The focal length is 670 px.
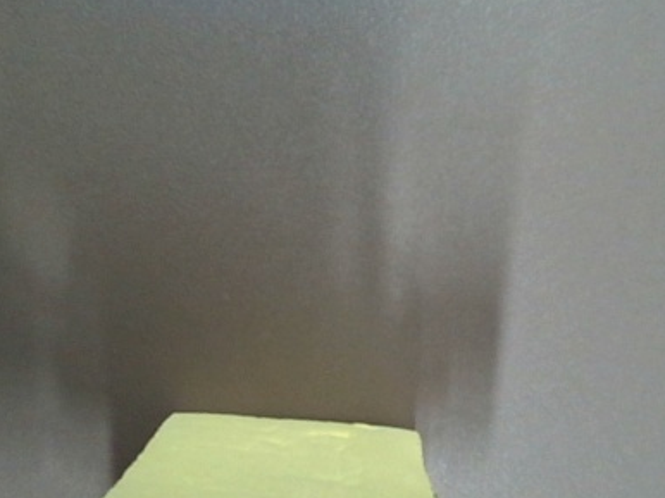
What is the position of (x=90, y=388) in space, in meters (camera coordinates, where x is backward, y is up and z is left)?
(-0.158, -0.034, 0.058)

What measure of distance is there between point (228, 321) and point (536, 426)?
0.263ft

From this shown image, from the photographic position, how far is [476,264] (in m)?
0.16

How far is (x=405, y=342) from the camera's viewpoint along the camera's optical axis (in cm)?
16.0

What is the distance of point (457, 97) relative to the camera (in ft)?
0.51

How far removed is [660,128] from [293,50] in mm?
86

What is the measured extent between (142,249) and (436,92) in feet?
0.25

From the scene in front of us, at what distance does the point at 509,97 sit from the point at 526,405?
74 millimetres

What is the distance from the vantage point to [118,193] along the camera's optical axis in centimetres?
15.4

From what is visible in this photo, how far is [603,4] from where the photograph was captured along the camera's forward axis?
0.503 feet

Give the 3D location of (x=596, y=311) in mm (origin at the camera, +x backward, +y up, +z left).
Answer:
(-161, -15, -64)

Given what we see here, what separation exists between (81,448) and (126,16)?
0.10 m

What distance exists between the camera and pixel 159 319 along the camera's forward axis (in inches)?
6.18

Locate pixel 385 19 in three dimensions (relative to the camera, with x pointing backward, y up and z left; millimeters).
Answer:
(-152, 51, -12)

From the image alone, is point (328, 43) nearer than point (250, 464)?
No

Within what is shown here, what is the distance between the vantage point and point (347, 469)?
0.425 ft

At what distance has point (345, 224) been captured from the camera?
0.16 m

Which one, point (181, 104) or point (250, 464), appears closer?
point (250, 464)

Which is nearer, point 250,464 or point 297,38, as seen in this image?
point 250,464

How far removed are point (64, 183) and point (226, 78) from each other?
1.74 inches

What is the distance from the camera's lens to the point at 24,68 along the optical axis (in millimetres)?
150
